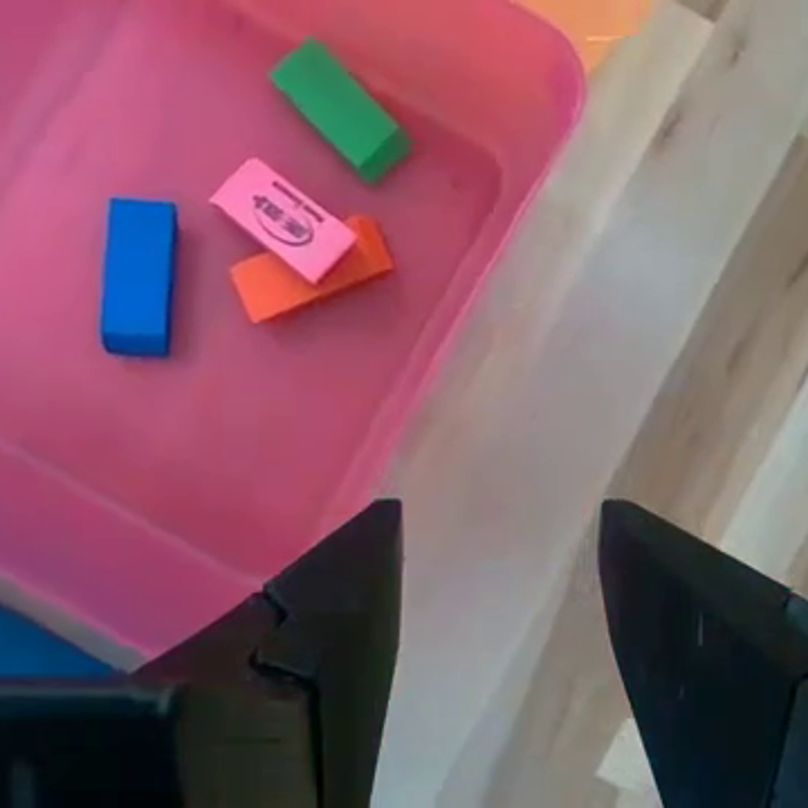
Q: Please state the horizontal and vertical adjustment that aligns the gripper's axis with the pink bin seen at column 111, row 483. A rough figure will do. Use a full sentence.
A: To center the pink bin seen at column 111, row 483 on the tool axis, the gripper moves 121 mm to the left and 48 mm down.
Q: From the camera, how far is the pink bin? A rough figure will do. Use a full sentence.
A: The depth of the pink bin is 238 mm.
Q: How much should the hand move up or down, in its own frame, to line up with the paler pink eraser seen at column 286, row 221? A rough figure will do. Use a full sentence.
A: The gripper's vertical error to the paler pink eraser seen at column 286, row 221, expressed in its own frame, is 34 mm up.
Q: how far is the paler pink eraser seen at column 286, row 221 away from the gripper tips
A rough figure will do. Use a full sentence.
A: Distance from the claw tips to the paler pink eraser seen at column 286, row 221 is estimated at 155 mm.
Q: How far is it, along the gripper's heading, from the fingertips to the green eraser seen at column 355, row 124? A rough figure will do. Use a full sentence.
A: The approach depth from the fingertips to the green eraser seen at column 355, row 124 is about 159 mm.
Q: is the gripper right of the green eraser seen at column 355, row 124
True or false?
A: true
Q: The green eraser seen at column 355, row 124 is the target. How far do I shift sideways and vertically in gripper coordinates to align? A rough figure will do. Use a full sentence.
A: The in-plane displacement from the gripper axis to the green eraser seen at column 355, row 124 amounts to 41 mm to the left and 62 mm up.
